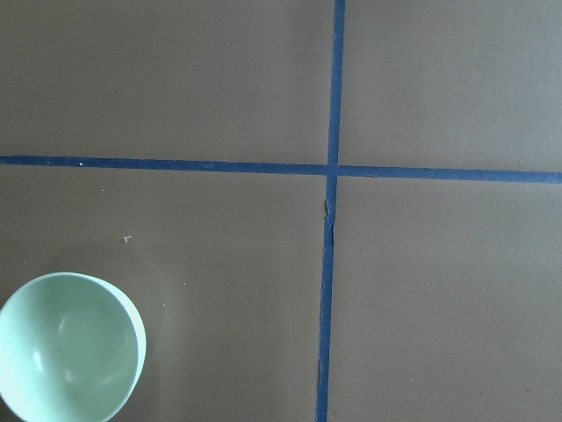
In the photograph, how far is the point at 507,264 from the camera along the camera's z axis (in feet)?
1.228

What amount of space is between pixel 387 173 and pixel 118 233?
0.889 ft

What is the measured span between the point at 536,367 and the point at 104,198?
0.440 m

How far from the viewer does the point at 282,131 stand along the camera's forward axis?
0.396 metres

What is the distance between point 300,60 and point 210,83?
0.303 ft

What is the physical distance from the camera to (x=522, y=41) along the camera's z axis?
382 mm

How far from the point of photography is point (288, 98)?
0.397 meters

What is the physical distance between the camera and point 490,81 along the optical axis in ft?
1.257

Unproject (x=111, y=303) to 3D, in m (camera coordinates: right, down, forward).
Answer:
(-0.164, 0.090, 0.390)

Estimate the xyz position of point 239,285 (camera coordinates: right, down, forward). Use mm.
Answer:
(-41, 73, 393)

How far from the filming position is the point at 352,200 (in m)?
0.388

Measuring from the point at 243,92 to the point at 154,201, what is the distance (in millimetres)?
140

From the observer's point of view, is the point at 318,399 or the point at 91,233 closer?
the point at 318,399

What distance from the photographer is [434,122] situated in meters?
0.385

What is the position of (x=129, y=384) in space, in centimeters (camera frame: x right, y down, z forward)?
(-13.7, 15.7, 36.4)

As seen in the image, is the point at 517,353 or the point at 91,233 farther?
the point at 91,233

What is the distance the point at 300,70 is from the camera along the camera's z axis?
39.8 cm

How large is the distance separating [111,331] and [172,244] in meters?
0.102

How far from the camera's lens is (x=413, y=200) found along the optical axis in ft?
1.259

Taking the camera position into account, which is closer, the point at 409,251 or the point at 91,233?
the point at 409,251

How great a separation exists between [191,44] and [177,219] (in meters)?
0.176
